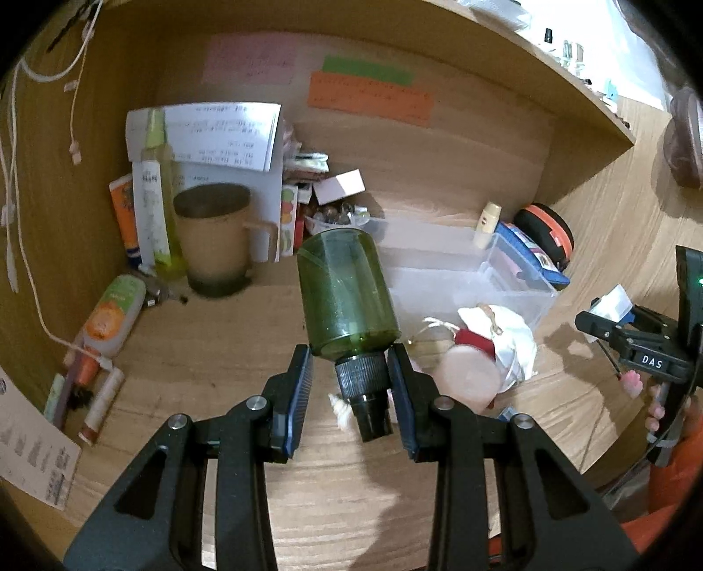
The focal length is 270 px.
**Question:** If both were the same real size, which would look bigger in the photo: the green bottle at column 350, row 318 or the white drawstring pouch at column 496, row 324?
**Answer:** the green bottle

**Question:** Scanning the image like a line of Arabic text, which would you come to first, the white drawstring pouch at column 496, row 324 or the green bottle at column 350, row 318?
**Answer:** the white drawstring pouch

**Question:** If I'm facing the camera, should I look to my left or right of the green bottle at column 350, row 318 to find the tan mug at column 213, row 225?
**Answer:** right

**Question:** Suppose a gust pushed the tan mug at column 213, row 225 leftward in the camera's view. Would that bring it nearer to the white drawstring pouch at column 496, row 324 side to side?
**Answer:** no

